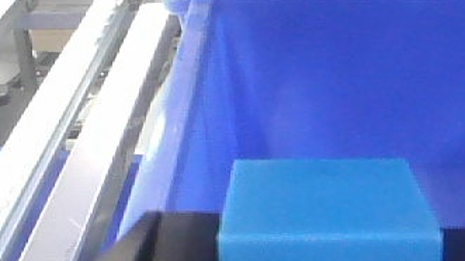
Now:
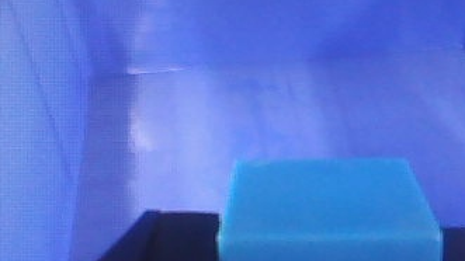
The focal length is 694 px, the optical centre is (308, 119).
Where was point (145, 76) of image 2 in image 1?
hidden
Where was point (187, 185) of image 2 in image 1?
out of view
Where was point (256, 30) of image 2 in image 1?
[384, 137]
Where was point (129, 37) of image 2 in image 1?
[274, 136]
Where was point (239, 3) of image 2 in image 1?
[371, 113]
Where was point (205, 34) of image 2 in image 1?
[339, 138]
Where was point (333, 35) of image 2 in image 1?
[453, 146]
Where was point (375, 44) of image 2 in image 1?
out of view
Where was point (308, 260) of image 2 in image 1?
moved
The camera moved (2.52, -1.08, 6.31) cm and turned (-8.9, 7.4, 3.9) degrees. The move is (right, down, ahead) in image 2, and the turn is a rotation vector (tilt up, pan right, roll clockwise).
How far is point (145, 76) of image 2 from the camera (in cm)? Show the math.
Same point in image 1: hidden, so can't triangulate
Depth ~ 53.8 cm
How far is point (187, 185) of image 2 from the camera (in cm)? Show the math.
Same point in image 1: out of view, so can't triangulate
Depth ~ 46.1 cm
